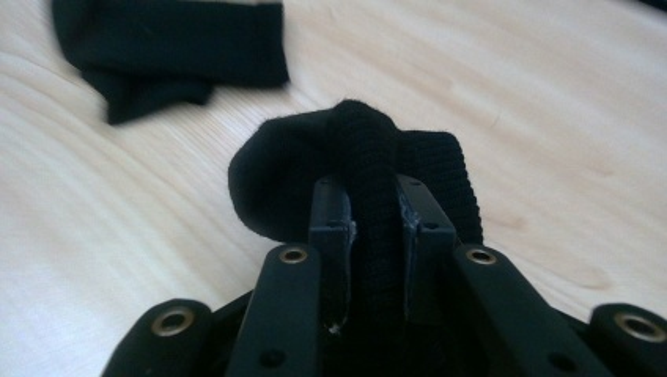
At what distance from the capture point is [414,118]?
0.194 m

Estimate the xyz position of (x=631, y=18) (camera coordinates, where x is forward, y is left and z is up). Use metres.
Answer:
(0.265, -0.233, 0.133)

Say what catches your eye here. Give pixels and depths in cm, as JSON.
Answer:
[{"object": "black sock", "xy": [357, 157], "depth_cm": 9.5}]

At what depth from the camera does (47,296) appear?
0.430ft

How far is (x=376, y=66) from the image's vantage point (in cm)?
21.3

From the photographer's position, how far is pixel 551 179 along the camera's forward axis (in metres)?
0.179

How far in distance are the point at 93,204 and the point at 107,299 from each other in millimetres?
45

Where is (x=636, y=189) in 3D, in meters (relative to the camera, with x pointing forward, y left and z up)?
(0.181, -0.162, -0.001)

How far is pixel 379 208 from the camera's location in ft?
0.288

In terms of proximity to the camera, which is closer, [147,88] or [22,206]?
[22,206]

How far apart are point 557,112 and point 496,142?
0.052m

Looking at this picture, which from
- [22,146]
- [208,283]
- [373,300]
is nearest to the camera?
[373,300]

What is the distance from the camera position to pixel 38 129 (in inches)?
6.70

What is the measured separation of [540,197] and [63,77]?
0.264 m

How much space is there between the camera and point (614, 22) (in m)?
0.261

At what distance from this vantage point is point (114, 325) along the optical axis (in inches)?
5.03

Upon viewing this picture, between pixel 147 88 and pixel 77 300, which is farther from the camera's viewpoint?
pixel 147 88

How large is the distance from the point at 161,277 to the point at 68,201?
5.9 cm
